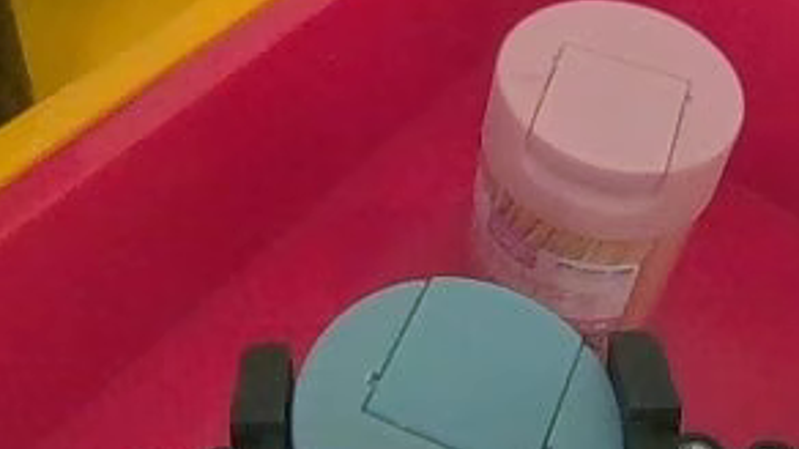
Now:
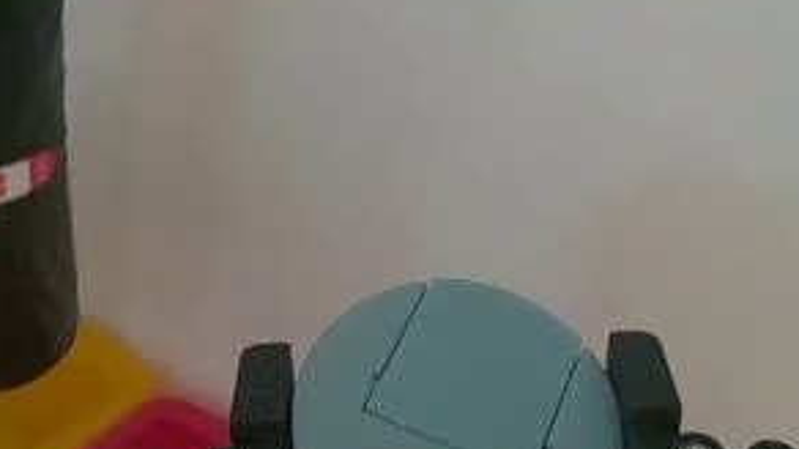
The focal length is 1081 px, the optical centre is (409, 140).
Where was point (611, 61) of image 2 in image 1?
out of view
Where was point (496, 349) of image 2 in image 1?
moved
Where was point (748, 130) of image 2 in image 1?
out of view
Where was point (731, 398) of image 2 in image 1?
out of view
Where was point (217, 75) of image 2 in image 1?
out of view
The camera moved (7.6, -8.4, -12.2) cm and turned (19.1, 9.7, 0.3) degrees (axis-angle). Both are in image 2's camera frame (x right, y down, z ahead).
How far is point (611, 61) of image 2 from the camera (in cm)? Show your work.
Match in image 1: out of view, so can't triangulate
Estimated depth: about 30.5 cm
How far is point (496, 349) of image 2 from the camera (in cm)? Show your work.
Match in image 1: it moved, so can't triangulate
Estimated depth: about 16.2 cm
